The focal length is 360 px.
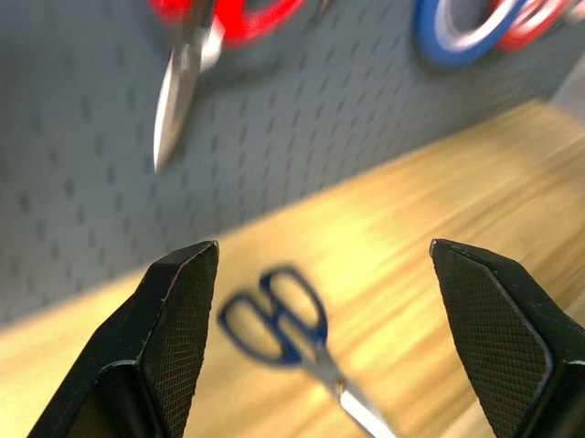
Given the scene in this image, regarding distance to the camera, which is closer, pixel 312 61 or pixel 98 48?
pixel 98 48

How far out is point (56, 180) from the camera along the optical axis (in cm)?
22.1

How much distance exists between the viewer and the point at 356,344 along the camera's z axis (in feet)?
0.932

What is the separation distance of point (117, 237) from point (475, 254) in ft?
0.881

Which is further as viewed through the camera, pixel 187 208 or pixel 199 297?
pixel 187 208

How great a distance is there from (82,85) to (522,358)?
220 millimetres

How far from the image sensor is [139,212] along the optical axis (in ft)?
0.912

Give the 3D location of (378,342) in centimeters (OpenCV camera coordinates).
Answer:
(6.9, 9.8, 28.7)

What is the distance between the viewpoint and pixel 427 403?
0.260 m

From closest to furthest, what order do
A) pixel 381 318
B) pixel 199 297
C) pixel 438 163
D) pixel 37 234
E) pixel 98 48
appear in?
pixel 199 297 < pixel 98 48 < pixel 37 234 < pixel 381 318 < pixel 438 163

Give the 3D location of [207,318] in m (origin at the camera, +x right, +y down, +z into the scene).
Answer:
(-0.022, 0.025, 0.092)

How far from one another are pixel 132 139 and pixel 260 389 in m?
0.191

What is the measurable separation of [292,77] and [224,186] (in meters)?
0.106

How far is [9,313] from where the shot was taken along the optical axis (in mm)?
269

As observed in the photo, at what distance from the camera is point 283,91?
274mm

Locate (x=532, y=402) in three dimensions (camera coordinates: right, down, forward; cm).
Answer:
(4.2, 3.2, 6.2)

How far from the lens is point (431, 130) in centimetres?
43.7

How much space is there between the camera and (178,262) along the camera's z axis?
0.080m

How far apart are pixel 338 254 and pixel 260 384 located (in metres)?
0.135

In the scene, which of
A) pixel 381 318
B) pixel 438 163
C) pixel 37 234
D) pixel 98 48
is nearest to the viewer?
pixel 98 48

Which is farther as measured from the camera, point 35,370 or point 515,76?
point 515,76

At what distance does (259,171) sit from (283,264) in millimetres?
86

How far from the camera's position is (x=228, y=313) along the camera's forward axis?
289mm
